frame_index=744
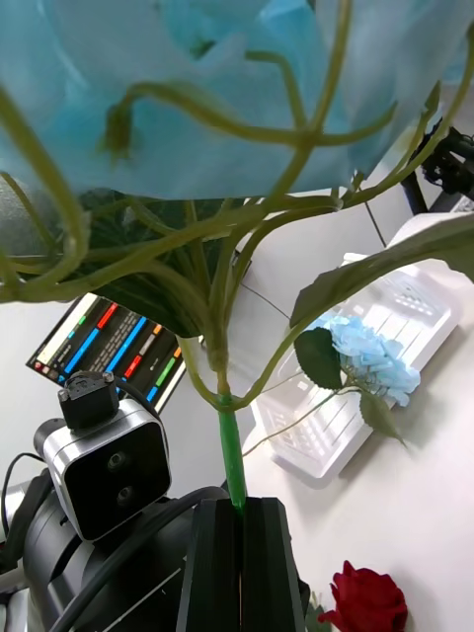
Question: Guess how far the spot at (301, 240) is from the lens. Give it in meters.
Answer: 2.33 m

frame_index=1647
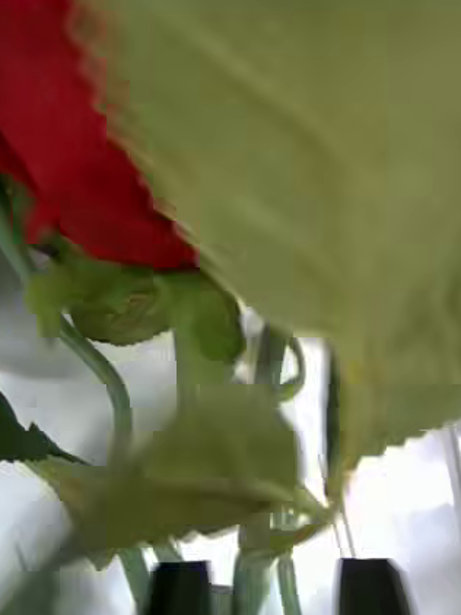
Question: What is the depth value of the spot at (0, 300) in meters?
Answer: 0.19 m

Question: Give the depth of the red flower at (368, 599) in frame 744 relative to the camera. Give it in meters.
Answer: 0.41 m

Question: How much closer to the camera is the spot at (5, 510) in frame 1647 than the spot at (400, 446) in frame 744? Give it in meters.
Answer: 0.36 m

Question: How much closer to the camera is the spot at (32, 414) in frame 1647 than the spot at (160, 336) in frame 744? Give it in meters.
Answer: 1.75 m

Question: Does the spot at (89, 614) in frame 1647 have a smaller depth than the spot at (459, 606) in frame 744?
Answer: yes

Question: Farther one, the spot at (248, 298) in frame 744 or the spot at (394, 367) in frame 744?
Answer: the spot at (248, 298) in frame 744

